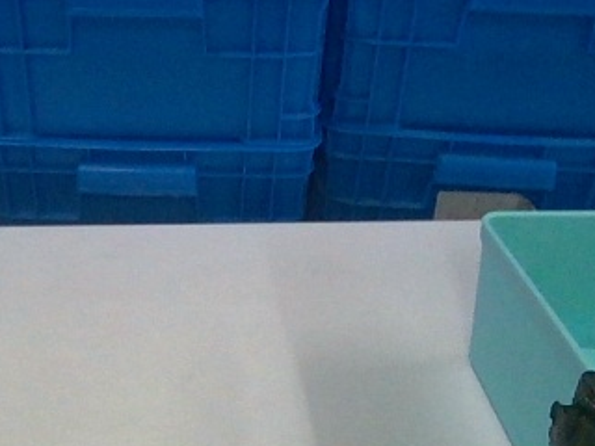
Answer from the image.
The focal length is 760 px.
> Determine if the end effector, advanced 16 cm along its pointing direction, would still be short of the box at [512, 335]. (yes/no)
yes
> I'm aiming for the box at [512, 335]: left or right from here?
That's right.
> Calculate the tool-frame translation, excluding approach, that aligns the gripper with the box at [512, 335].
Go 16.6 cm to the right and 19.1 cm down.
